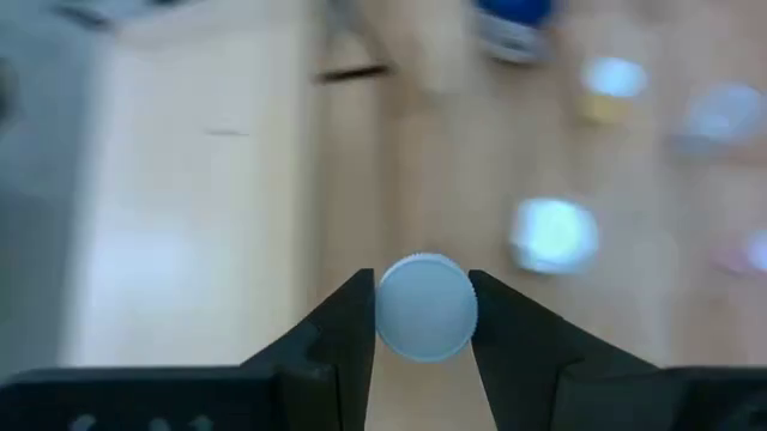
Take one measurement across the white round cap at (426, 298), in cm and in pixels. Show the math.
True span ≈ 2.7 cm
Edge pixels: (426, 254), (426, 362)
Span in the image = 362 - 254 = 108 px
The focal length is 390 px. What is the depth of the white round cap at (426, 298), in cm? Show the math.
Depth = focal length × true span / span in the image = 390 × 2.7 / 108 = 9.8 cm
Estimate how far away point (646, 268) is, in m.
0.292
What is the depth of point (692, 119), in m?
0.295
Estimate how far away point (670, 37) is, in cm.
30.7
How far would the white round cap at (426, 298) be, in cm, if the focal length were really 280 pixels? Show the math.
Depth = focal length × true span / span in the image = 280 × 2.7 / 108 = 7.0 cm
